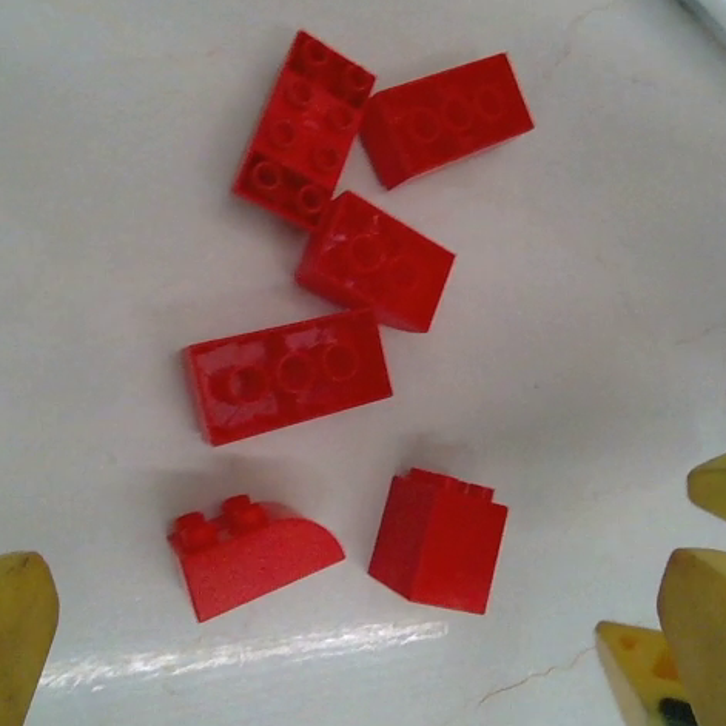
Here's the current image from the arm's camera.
- If the curved brick at column 250, row 554 tows the sloped brick at column 438, row 537 behind it, which way is the pair heading in the image, right or left?
- left
- With the origin at the sloped brick at column 438, row 537 and x increasing to the left in the image, is the curved brick at column 250, row 554's x coordinate negative or positive?
- positive
